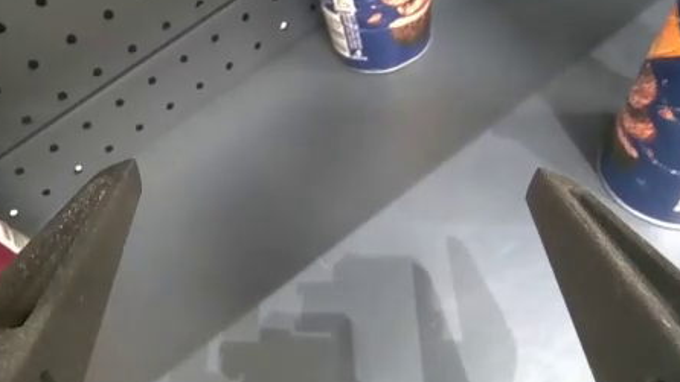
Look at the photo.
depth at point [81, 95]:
29.1 centimeters.
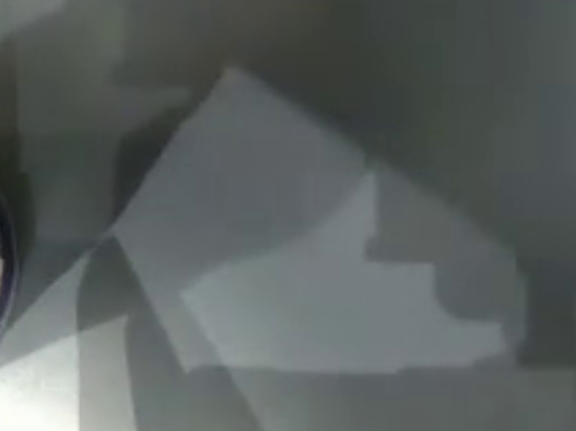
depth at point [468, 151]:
22.6 centimeters.
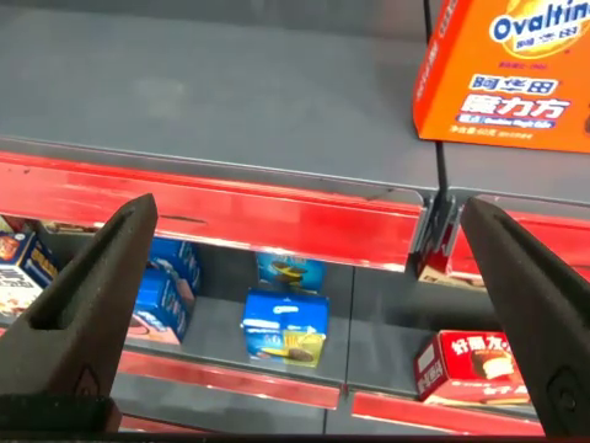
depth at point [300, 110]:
25.6 centimeters.
